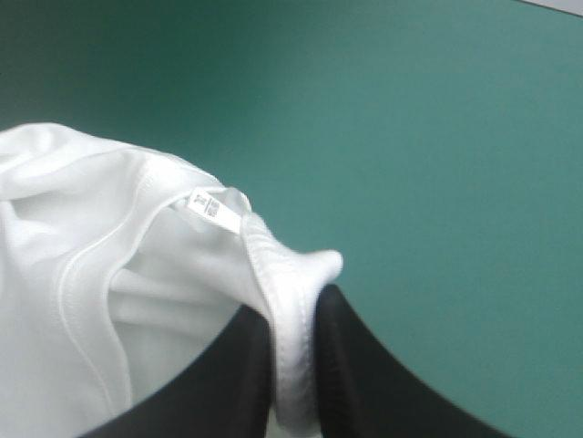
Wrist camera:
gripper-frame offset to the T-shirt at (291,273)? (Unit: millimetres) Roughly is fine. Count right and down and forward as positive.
-1, -18, -9

